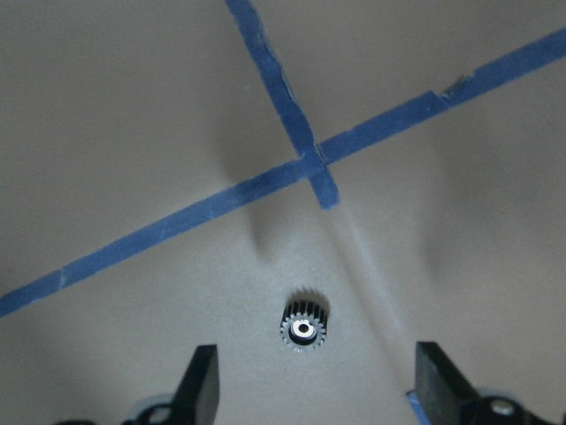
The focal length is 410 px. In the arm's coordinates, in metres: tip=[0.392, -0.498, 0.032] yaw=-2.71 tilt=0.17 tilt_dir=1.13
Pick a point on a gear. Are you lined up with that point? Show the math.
Gear: at (303, 322)
Going straight down, the gripper lands at: (319, 322)
Error right in the image: about -0.007 m
Error up in the image: about -0.001 m
Image right, in the arm's axes = (cos(yaw), sin(yaw)) = (cos(-2.71), sin(-2.71)) = (-0.908, -0.418)
Image up, in the arm's axes = (-sin(yaw), cos(yaw)) = (0.418, -0.908)
Move = error right * image right + error up * image up = -0.007 * (-0.908, -0.418) + (-0.001) * (0.418, -0.908) = (0.006, 0.004) m
New position = tip + move = (0.392, -0.498) + (0.006, 0.004) = (0.398, -0.494) m
Length of the move = sqrt(0.006^2 + 0.004^2) = 0.007 m
Lined up (within 0.02 m)? 0.007 < 0.02, so yes
